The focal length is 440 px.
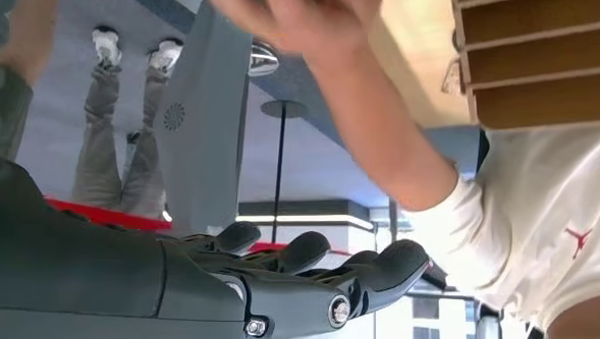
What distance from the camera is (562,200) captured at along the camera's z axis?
0.73m

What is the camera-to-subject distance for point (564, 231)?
73.3 cm

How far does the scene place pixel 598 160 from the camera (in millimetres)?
720

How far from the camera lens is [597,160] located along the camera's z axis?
720 millimetres
